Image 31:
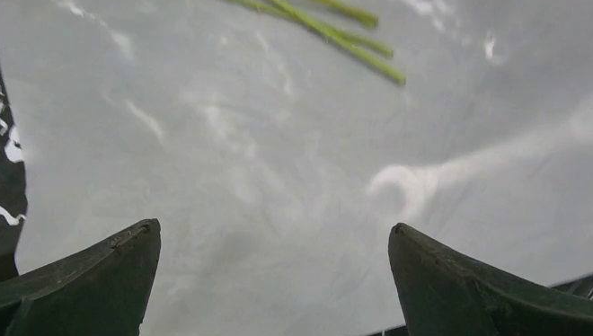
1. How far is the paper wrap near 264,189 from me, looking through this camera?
32.6 cm.
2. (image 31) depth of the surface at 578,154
33.5 cm.
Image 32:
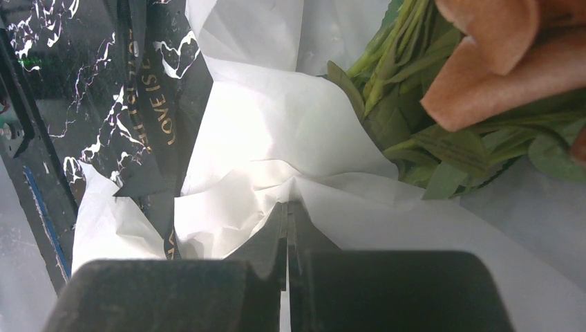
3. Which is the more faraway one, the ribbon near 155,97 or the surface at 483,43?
The ribbon near 155,97.
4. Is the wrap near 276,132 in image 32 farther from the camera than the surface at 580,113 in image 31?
No.
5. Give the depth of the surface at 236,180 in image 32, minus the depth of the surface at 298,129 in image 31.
-18.6 cm.
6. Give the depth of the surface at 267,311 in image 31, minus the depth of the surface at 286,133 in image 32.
19.6 cm.
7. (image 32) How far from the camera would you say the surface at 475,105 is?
7.1 cm.
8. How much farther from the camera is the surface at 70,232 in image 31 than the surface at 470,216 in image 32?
20.9 cm.
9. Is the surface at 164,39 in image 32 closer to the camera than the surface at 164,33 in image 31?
Yes.
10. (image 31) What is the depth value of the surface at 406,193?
32.8 cm.
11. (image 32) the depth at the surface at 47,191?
34.2 cm.
